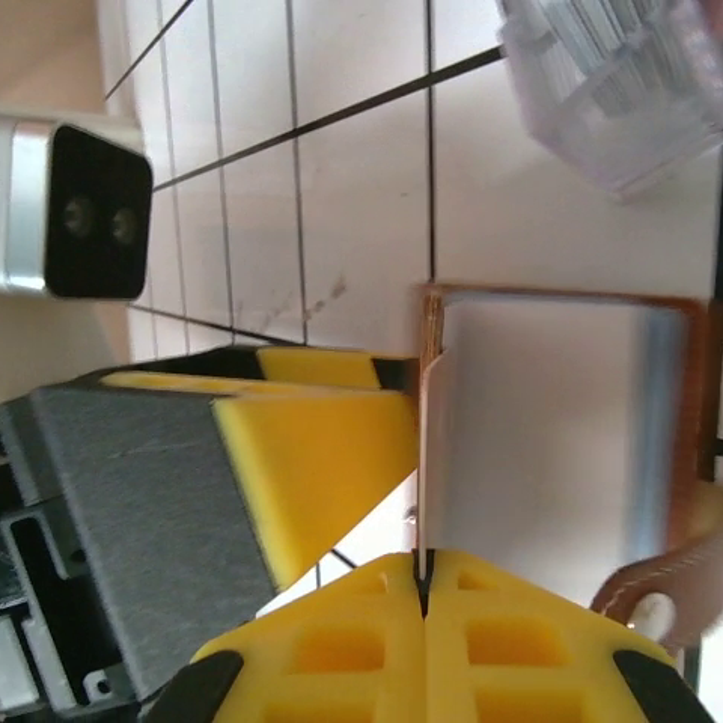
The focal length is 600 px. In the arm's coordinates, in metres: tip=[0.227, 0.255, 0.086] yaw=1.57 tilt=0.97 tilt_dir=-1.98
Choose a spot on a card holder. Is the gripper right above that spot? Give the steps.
Card holder: at (696, 407)
Where the gripper would land: (689, 485)
Gap right in the image ~ 0.001 m
Gap up in the image ~ 0.019 m
Image right, in the arm's axes = (cos(yaw), sin(yaw)) = (cos(1.57), sin(1.57)) = (0.001, 1.000)
Image up, in the arm's axes = (-sin(yaw), cos(yaw)) = (-1.000, 0.001)
Move = gap right * image right + gap up * image up = 0.001 * (0.001, 1.000) + 0.019 * (-1.000, 0.001) = (-0.019, 0.001) m
Goal = tip + move = (0.227, 0.255) + (-0.019, 0.001) = (0.208, 0.256) m
Distance to move = sqrt((-0.019)**2 + 0.001**2) = 0.019 m
Lined up (within 0.02 m)? 0.019 < 0.02, so yes
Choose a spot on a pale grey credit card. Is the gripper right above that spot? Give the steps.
Pale grey credit card: at (549, 437)
Where the gripper would land: (689, 485)
Gap right in the image ~ -0.040 m
Gap up in the image ~ 0.005 m
Image right, in the arm's axes = (cos(yaw), sin(yaw)) = (cos(1.57), sin(1.57)) = (0.001, 1.000)
Image up, in the arm's axes = (-sin(yaw), cos(yaw)) = (-1.000, 0.001)
Move = gap right * image right + gap up * image up = -0.040 * (0.001, 1.000) + 0.005 * (-1.000, 0.001) = (-0.005, -0.040) m
Goal = tip + move = (0.227, 0.255) + (-0.005, -0.040) = (0.222, 0.215) m
Distance to move = sqrt((-0.005)**2 + (-0.040)**2) = 0.040 m
Lined up (within 0.02 m)? 0.040 >= 0.02, so no
